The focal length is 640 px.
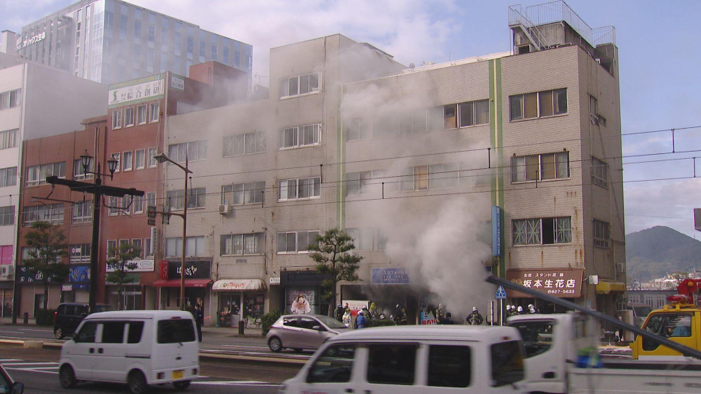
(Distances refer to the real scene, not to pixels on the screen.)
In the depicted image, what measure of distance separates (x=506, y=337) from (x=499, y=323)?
23.0m

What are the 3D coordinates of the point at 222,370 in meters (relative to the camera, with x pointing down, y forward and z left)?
(4.49, 16.68, 3.33)

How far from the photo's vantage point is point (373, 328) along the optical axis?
736 cm

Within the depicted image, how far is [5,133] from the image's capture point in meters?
55.9

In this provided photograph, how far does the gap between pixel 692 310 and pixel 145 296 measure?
3962cm

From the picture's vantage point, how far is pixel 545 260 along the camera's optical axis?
98.3 ft

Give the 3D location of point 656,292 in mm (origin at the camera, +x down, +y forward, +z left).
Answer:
(8667, 58205, -27746)

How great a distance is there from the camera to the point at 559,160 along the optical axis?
30.3 metres

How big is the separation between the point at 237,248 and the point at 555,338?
109 ft

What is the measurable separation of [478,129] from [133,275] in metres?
26.7

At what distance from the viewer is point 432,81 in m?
34.1

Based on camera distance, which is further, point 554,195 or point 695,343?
point 554,195

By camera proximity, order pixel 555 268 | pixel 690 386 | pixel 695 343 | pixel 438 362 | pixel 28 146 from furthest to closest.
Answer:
pixel 28 146
pixel 555 268
pixel 695 343
pixel 690 386
pixel 438 362

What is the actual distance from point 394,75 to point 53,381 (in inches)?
1023

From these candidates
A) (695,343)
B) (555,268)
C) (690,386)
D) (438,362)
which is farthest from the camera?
(555,268)

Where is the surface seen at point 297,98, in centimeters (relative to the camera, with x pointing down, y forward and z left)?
(-598, 3923, 320)

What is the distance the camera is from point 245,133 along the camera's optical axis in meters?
41.2

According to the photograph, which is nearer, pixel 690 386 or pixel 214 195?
pixel 690 386

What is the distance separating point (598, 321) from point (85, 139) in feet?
155

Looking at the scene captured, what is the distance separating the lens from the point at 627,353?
16.4 metres

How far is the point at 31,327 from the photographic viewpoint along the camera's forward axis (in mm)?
41312

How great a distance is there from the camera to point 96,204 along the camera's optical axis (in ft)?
70.9

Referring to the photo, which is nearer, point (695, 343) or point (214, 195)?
point (695, 343)
